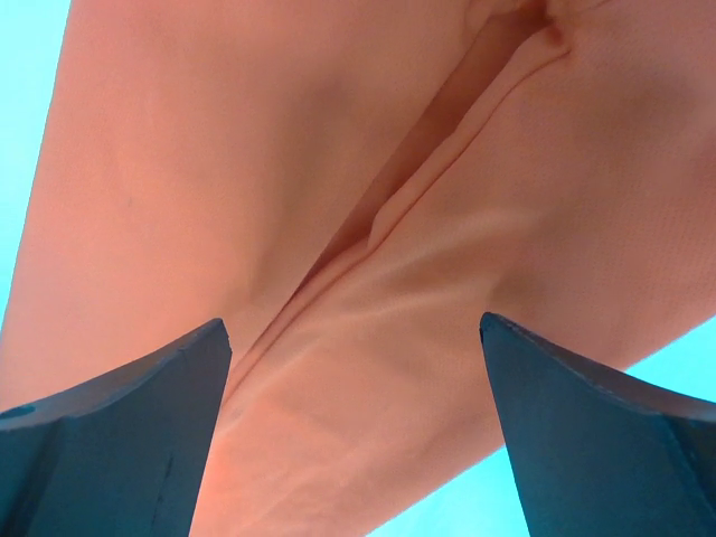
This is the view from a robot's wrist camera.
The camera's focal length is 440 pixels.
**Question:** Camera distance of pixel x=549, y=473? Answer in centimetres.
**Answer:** around 9.7 centimetres

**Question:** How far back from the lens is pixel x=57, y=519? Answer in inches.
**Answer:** around 2.6 inches

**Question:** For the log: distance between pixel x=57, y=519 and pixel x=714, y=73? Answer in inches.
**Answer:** around 6.7 inches

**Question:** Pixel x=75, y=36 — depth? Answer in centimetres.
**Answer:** around 15.1 centimetres

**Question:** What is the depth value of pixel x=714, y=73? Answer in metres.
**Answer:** around 0.110 metres

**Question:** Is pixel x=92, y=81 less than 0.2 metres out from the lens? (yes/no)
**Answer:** yes

